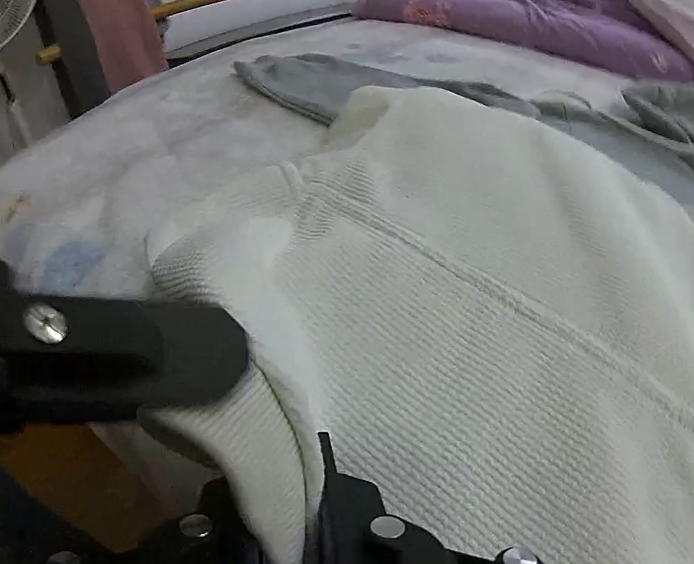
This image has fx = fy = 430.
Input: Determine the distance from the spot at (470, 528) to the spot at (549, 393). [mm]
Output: About 49 millimeters
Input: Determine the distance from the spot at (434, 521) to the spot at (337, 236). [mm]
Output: About 107 millimeters
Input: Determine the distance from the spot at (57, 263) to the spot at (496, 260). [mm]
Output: About 284 millimeters
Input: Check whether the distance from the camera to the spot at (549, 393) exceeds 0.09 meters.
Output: Yes
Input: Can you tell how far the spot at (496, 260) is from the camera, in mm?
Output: About 158 millimeters
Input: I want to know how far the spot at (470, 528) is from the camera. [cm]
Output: About 9.7 centimeters
